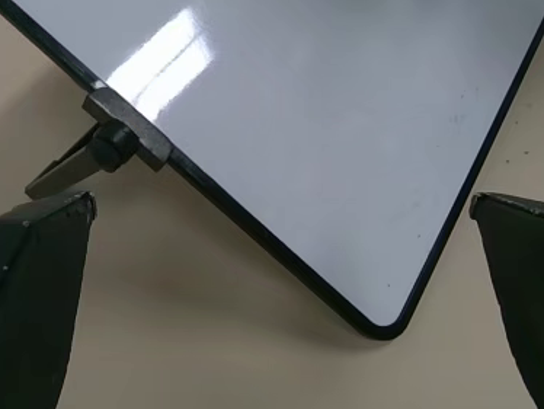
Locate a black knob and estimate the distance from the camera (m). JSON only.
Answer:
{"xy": [124, 139], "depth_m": 0.175}

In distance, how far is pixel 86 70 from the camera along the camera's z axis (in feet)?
0.585

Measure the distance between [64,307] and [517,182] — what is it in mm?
215

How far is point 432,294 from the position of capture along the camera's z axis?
222 mm

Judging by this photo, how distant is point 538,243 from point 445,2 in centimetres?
21.8

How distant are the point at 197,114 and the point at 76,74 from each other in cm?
4.2

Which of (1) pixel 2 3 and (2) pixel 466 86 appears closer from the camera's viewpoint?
(1) pixel 2 3

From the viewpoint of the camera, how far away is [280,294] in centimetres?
22.7

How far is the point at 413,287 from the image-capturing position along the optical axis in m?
0.217

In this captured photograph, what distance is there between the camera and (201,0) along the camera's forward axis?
207mm

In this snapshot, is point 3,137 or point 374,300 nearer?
point 374,300

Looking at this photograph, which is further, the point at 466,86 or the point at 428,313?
the point at 466,86

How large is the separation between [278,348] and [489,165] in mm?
124

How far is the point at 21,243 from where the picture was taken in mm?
71

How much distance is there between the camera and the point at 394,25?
0.829 feet

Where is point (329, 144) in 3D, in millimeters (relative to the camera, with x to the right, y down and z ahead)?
(21, -23, 218)

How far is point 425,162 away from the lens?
0.238 meters

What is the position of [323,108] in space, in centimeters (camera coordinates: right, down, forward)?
(2.0, -3.7, 22.1)
